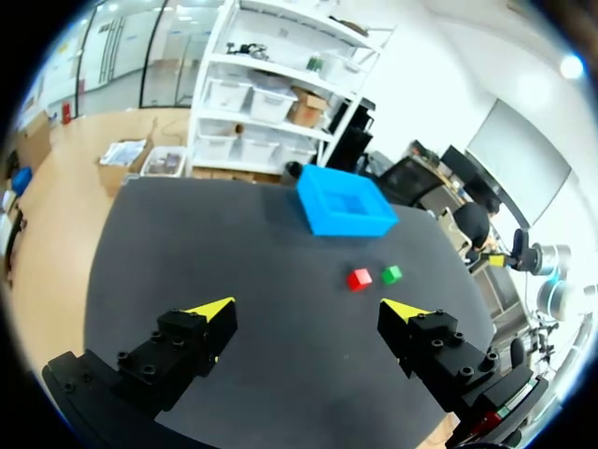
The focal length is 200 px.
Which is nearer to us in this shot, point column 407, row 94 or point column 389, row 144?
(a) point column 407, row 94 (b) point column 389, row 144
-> a
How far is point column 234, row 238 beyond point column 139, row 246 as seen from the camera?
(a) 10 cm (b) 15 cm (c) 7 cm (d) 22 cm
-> a
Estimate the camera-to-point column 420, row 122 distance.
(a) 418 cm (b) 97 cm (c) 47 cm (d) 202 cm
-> d
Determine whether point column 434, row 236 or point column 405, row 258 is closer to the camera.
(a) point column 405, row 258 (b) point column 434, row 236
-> a
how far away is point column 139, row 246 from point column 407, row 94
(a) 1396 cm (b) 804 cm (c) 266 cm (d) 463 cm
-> c
